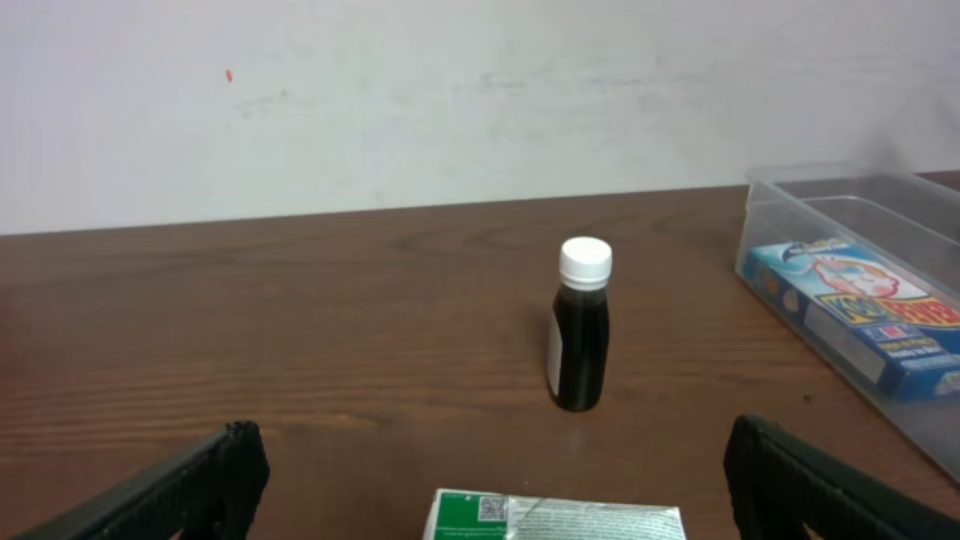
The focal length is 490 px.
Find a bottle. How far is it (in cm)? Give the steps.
Pixel: (581, 317)
Edges: (552, 321), (608, 326)
Span in the image = √((608 - 552)² + (326 - 321)²) = 56 px
Physical span ≈ 3.3 cm
Depth = focal length · physical span / span in the image = 490 · 3.3 / 56 = 28.9 cm
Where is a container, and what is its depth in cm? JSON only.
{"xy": [848, 257], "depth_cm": 32.5}
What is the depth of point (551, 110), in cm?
56.9
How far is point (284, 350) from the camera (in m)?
0.382
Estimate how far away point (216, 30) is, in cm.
49.3
